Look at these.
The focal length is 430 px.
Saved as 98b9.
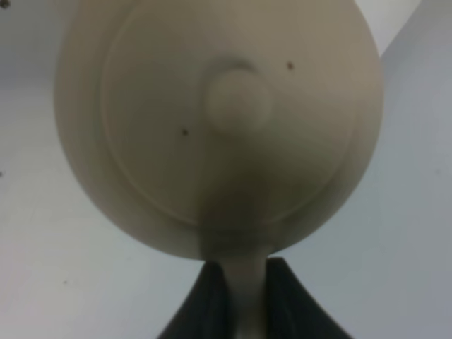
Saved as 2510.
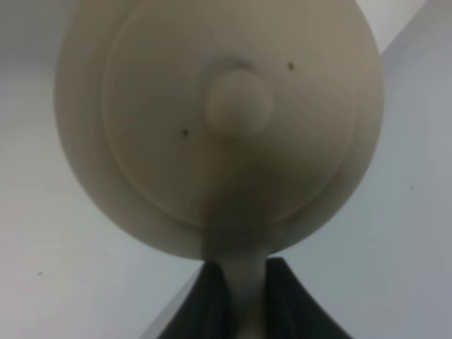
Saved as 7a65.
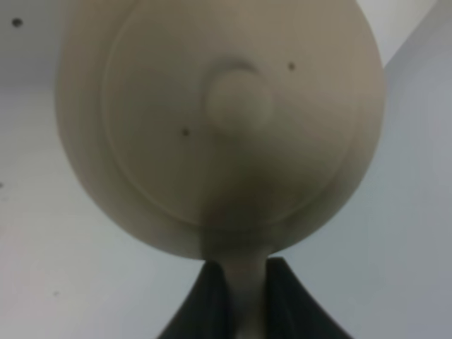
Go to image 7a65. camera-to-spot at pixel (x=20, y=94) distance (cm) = 19.2
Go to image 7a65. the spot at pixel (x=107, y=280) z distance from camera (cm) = 38.1
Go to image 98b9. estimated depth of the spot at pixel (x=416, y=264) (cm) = 51.1
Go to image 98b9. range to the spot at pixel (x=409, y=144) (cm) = 42.8
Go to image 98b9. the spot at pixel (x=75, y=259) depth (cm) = 32.5
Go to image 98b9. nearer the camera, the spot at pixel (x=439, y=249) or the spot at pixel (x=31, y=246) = spot at pixel (x=31, y=246)
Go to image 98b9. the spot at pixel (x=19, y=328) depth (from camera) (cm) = 34.2
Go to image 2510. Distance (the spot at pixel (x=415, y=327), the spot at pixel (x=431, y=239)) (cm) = 11.9
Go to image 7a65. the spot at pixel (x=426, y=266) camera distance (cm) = 50.8
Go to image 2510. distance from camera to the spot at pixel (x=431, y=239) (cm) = 49.7
